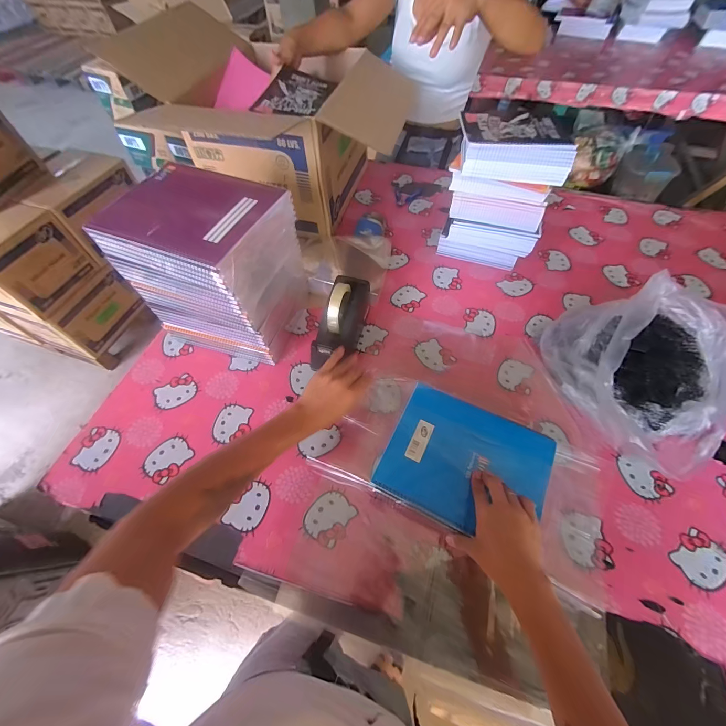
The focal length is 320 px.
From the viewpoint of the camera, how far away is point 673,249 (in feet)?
2.853

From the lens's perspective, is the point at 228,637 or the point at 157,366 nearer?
the point at 157,366

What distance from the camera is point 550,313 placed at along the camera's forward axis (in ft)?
2.502

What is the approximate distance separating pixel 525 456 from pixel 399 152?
115.0 cm

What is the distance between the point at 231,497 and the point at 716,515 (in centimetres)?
77.1

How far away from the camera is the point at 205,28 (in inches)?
33.25

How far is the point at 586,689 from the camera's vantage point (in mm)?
305

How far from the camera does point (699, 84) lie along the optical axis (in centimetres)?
152.7

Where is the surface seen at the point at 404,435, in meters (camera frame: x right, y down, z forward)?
(0.071, 0.123, 0.549)

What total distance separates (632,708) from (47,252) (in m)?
2.142

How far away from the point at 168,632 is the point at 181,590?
131 millimetres

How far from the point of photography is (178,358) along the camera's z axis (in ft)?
2.371

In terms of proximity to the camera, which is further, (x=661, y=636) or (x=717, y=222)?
(x=717, y=222)

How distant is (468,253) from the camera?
839mm

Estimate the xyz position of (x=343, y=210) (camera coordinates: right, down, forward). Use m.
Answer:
(-0.060, -0.469, 0.987)

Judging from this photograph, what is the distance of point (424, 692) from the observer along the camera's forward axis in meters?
1.052

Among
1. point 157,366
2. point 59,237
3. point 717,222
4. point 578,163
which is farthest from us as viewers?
point 578,163

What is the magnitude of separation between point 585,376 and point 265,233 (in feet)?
2.037

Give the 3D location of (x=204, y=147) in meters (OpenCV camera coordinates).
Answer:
(-0.382, -0.522, 0.778)

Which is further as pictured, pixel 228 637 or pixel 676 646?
pixel 228 637

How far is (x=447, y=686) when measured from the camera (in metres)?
1.035

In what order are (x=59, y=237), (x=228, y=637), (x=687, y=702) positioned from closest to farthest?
(x=687, y=702), (x=228, y=637), (x=59, y=237)

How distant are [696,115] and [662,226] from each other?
1160mm
